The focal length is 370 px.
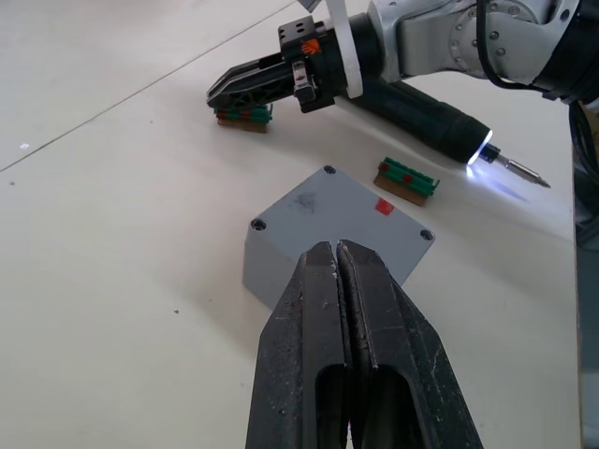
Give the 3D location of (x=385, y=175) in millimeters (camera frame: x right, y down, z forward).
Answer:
(70, -40, 303)

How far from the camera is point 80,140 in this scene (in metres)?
0.281

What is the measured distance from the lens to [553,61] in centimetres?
23.3

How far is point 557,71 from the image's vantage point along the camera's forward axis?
0.236m

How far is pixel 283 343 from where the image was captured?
0.209 feet

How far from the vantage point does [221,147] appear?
0.983 feet

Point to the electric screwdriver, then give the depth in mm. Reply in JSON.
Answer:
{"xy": [416, 106], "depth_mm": 342}

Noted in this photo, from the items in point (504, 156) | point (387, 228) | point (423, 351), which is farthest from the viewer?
point (504, 156)

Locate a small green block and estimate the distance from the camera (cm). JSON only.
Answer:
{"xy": [243, 117], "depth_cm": 31.3}

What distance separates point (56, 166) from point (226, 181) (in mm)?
121

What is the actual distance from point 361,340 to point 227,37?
43.6 cm

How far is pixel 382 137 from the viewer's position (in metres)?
0.351

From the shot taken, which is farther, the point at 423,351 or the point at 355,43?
the point at 355,43

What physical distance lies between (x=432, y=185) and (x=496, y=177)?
3.69 inches

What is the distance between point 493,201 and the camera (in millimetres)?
325

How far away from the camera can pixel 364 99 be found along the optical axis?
14.15 inches

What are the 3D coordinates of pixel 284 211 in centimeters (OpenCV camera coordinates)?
(-0.8, -0.7, 19.6)

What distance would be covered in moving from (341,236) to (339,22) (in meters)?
0.158

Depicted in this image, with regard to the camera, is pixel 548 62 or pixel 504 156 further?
pixel 504 156
